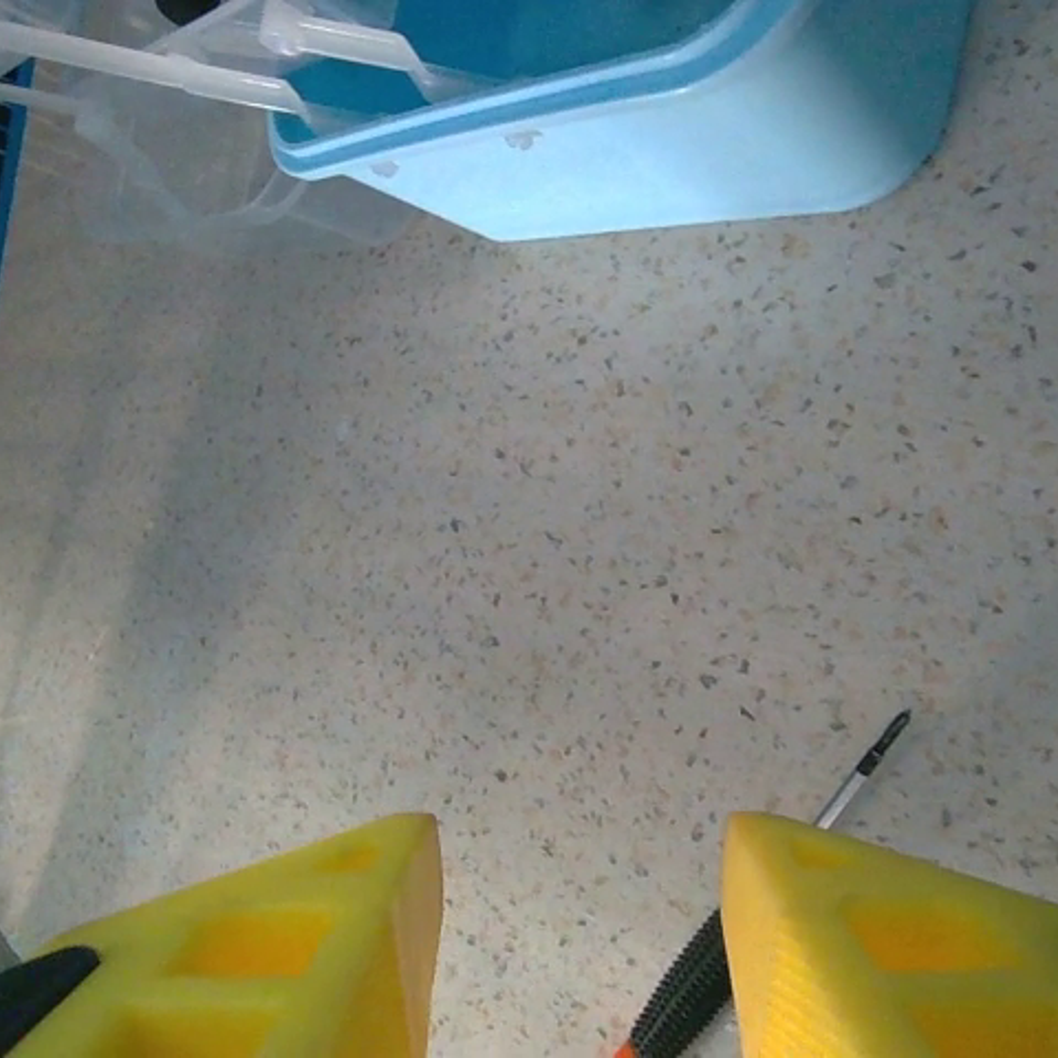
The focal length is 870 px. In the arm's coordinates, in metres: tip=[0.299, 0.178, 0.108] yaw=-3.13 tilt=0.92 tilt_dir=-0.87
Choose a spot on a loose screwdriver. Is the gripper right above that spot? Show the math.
Loose screwdriver: pixel (691, 970)
Going straight down, the gripper lands at: (903, 792)
Gap right in the image ~ -0.044 m
Gap up in the image ~ -0.037 m
Image right, in the arm's axes = (cos(yaw), sin(yaw)) = (cos(-3.13), sin(-3.13)) = (-1.000, -0.012)
Image up, in the arm's axes = (-sin(yaw), cos(yaw)) = (0.012, -1.000)
Move = gap right * image right + gap up * image up = -0.044 * (-1.000, -0.012) + (-0.037) * (0.012, -1.000) = (0.044, 0.038) m
New position = tip + move = (0.299, 0.178) + (0.044, 0.038) = (0.343, 0.216) m
Distance to move = sqrt(0.044**2 + 0.038**2) = 0.058 m
Lined up (within 0.02 m)? 0.058 >= 0.02, so no
